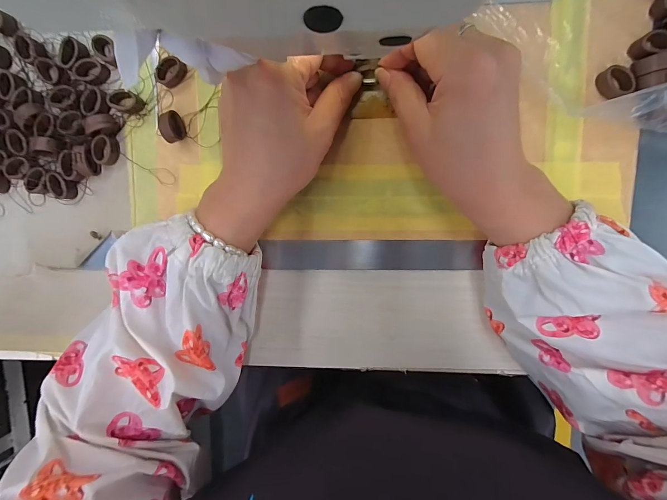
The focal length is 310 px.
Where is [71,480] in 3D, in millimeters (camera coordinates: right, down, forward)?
(-128, 113, 154)

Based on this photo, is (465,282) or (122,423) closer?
(122,423)

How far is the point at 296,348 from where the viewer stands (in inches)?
9.59

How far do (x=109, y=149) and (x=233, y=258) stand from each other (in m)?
0.137

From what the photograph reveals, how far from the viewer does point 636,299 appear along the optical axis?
0.496 feet

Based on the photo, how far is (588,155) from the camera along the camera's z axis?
215mm

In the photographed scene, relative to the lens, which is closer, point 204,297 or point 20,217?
point 204,297

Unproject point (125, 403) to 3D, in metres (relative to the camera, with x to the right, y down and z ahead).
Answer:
(-0.119, 0.088, 0.180)

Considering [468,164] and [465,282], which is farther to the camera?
[465,282]

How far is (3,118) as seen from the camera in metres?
0.228

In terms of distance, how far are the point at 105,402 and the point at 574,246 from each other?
26.3 centimetres

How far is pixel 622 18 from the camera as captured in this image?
0.205 metres

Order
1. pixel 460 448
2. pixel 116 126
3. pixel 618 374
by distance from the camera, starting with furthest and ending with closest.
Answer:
1. pixel 116 126
2. pixel 460 448
3. pixel 618 374

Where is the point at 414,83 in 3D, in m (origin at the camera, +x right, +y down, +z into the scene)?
(0.048, -0.099, 0.187)

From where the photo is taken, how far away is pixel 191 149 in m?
0.230

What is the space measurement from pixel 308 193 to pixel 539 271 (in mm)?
150

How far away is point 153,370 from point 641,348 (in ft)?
0.846

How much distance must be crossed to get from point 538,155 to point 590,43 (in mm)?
77

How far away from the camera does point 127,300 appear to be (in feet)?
0.550

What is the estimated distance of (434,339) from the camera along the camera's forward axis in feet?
0.774

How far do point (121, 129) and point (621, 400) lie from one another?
355mm

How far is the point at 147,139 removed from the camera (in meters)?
0.230

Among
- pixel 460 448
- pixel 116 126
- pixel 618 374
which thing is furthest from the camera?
pixel 116 126
